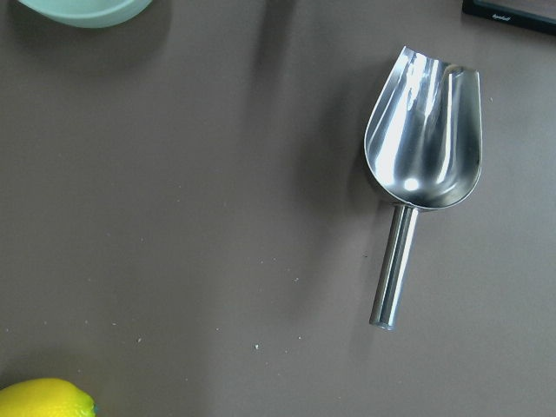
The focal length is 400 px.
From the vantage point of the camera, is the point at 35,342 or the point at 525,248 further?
the point at 525,248

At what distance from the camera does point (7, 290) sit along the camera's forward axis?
32.6 cm

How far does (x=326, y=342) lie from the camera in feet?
1.129

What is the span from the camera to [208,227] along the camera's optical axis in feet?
1.116

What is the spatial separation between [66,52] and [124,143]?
0.091m

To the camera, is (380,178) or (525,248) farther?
(525,248)

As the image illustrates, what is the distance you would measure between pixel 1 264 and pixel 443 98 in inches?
15.45

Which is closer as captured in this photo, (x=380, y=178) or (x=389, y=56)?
(x=380, y=178)

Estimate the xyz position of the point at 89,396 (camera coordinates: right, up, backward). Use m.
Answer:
(-0.147, -0.147, -0.310)

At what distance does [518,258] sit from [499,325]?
0.203 ft

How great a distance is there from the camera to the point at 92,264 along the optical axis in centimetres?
33.2

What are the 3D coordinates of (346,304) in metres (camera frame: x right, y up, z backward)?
(0.058, -0.084, -0.346)

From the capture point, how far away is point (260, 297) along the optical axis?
1.120ft

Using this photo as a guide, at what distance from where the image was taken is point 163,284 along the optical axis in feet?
1.102

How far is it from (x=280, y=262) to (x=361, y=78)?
6.98 inches

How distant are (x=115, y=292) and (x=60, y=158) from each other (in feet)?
0.395

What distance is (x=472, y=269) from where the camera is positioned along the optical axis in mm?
355

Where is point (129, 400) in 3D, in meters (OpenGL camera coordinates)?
(-0.123, -0.160, -0.330)

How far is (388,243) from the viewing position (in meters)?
0.309

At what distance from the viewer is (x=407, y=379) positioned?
1.141ft

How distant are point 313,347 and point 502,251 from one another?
0.620 ft
